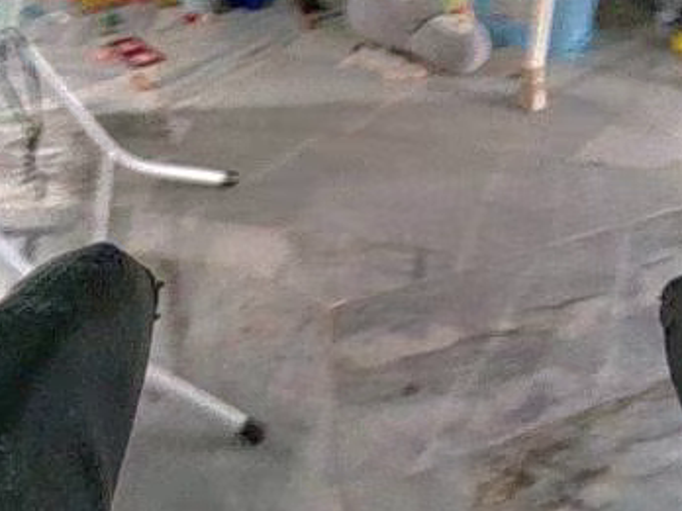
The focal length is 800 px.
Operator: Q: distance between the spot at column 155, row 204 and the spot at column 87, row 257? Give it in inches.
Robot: That's roughly 50.5 inches.
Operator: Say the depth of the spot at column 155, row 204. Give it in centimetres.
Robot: Maybe 133.8 centimetres.
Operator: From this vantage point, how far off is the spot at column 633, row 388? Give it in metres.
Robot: 1.081 metres from the camera.
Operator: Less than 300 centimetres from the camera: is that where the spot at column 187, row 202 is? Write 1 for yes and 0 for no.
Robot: 1
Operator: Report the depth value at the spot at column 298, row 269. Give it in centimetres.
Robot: 122.9 centimetres.
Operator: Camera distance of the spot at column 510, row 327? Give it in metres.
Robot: Approximately 1.156 metres.
